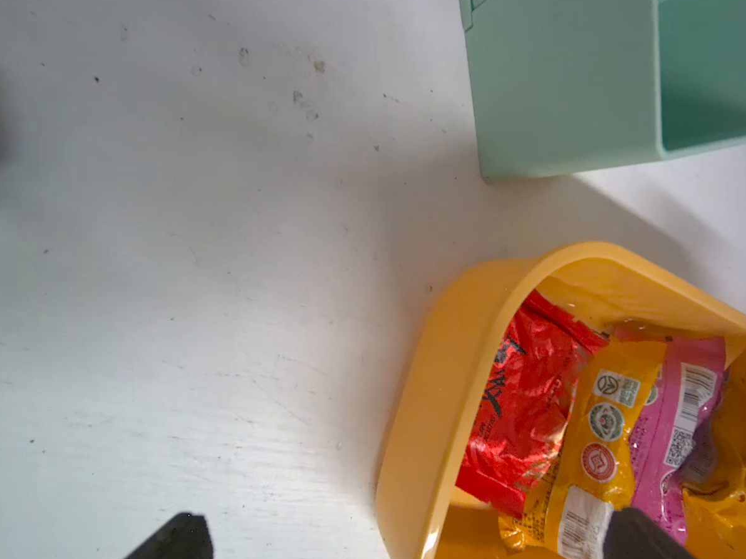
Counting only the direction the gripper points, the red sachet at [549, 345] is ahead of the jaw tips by 3.4 inches.
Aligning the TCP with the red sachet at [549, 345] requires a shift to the right.
